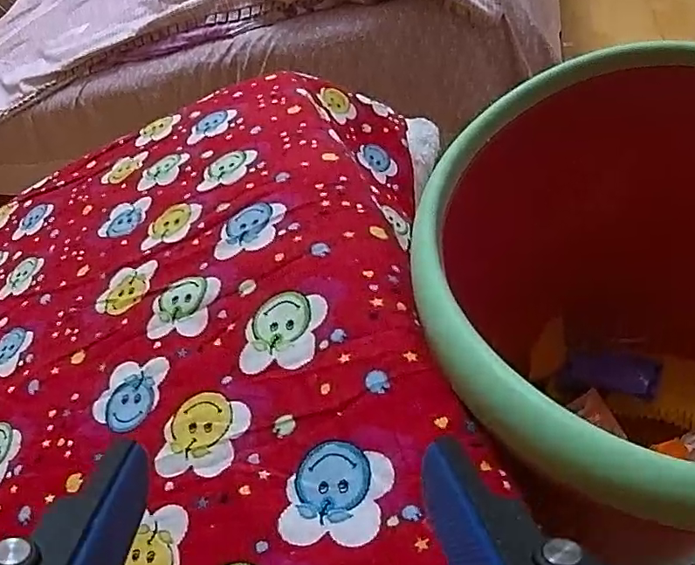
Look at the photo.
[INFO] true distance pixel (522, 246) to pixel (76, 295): 0.258 m
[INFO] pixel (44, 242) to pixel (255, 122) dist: 0.173 m
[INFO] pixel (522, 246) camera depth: 0.298 m
